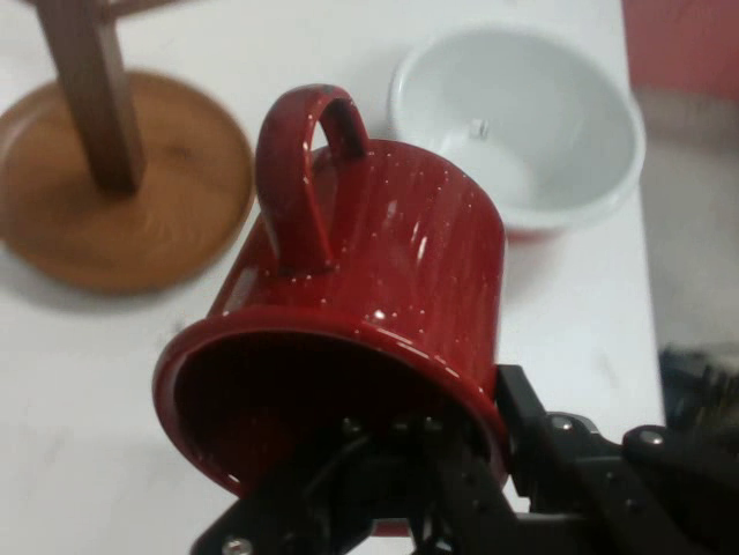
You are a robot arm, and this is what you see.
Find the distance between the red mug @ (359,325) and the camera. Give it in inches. 5.2 in
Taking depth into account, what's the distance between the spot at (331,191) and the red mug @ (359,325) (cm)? 4.8 cm
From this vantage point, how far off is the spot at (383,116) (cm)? 47.5 cm
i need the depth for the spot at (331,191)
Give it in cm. 16.8 cm
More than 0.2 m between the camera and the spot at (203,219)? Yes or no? yes
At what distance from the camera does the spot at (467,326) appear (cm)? 15.3 cm
